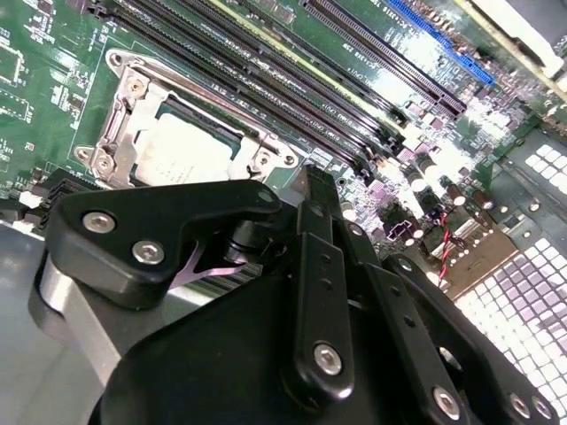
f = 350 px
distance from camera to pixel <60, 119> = 17 cm
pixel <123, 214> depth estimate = 8 cm
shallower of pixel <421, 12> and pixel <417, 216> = Pixel <421, 12>
